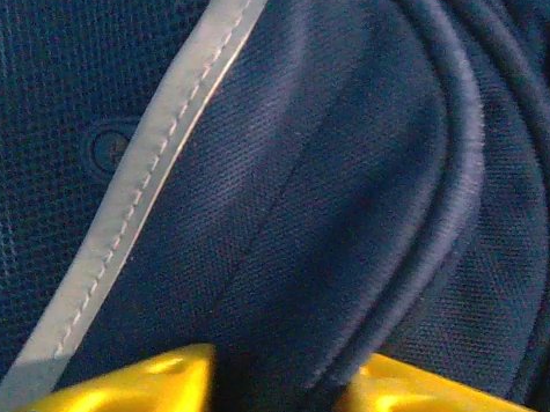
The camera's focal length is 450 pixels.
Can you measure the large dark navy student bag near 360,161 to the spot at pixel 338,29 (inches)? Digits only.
1.1
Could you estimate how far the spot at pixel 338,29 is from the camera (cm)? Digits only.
8.9
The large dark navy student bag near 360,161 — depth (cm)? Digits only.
8.5
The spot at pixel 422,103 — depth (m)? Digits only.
0.085
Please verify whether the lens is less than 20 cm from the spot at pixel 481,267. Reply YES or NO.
YES
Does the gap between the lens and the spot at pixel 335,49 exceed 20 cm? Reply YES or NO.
NO
